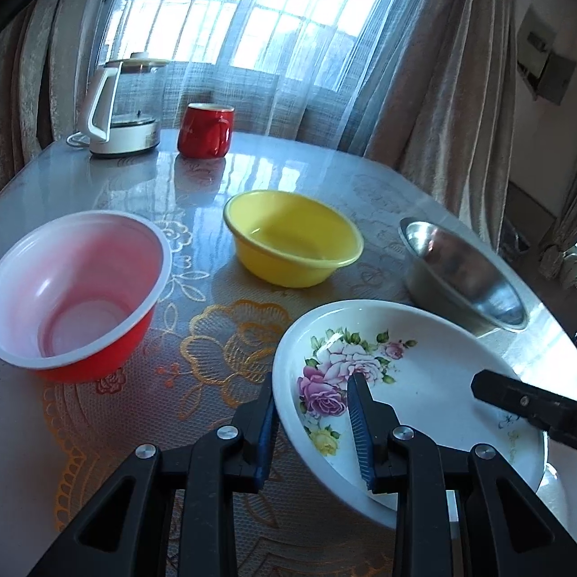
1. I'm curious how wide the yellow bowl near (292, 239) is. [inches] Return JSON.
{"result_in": 3.9}
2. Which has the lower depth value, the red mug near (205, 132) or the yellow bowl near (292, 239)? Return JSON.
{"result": "yellow bowl"}
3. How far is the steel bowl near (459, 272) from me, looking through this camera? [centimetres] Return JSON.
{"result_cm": 29.5}
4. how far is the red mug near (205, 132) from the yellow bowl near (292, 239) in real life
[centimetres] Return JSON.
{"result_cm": 24.8}
